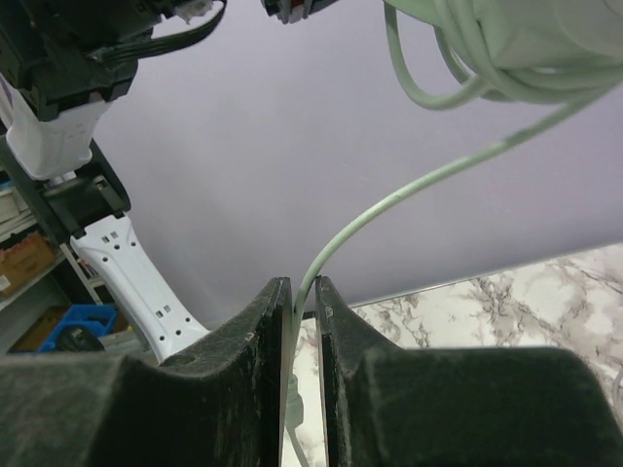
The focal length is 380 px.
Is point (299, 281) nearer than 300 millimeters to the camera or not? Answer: no
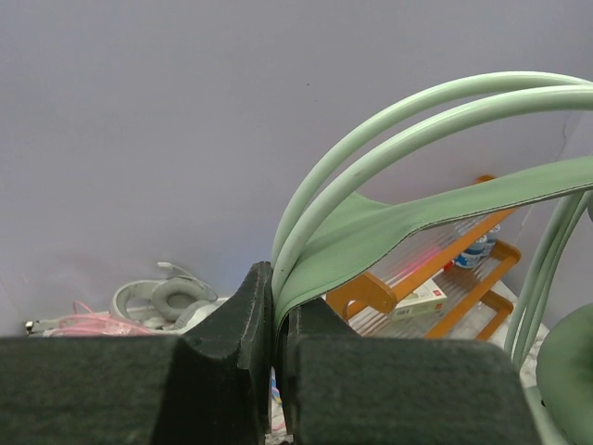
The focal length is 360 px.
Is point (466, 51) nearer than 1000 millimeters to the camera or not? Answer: yes
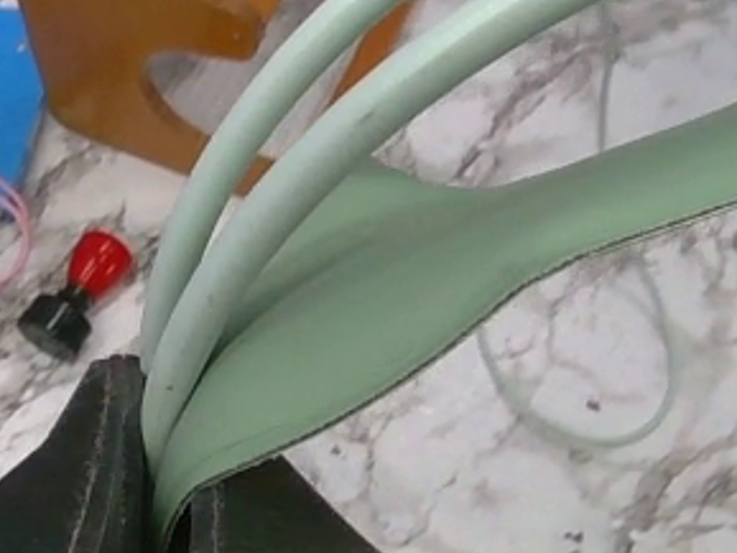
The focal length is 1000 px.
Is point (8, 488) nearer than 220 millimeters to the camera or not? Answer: yes
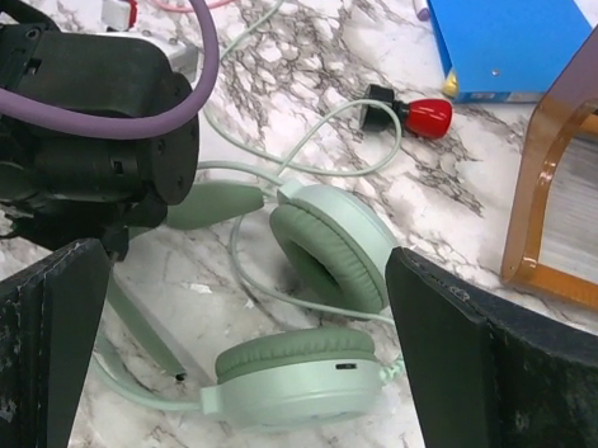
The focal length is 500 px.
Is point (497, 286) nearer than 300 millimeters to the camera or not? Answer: no
